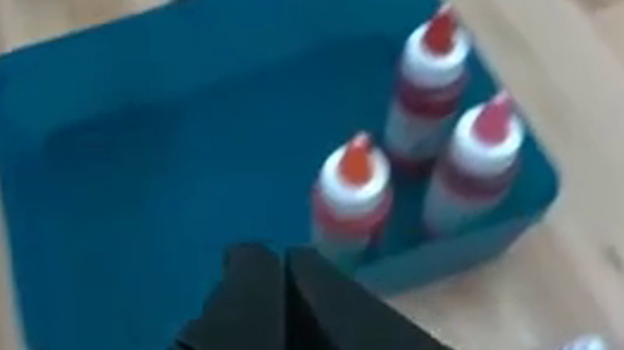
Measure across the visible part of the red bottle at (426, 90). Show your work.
Actual span ≈ 2.9 cm
Edge pixels: (398, 84), (458, 97)
Apparent span = √((458 - 398)² + (97 - 84)²) = 61 px
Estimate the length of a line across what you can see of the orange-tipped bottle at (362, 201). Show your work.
Actual span ≈ 3.4 cm
Edge pixels: (313, 201), (391, 201)
Apparent span = 391 - 313 = 78 px
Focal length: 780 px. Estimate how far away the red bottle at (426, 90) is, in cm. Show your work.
Depth = focal length × actual span / apparent span = 780 × 2.9 / 61 = 37.1 cm
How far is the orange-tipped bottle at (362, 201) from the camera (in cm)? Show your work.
Depth = focal length × actual span / apparent span = 780 × 3.4 / 78 = 34.0 cm
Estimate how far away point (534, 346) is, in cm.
38.0
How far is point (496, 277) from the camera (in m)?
0.400
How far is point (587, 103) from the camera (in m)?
0.449
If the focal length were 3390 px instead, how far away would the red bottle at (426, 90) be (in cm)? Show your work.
Depth = focal length × actual span / apparent span = 3390 × 2.9 / 61 = 161.2 cm
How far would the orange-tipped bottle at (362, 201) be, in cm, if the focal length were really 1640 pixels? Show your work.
Depth = focal length × actual span / apparent span = 1640 × 3.4 / 78 = 71.5 cm
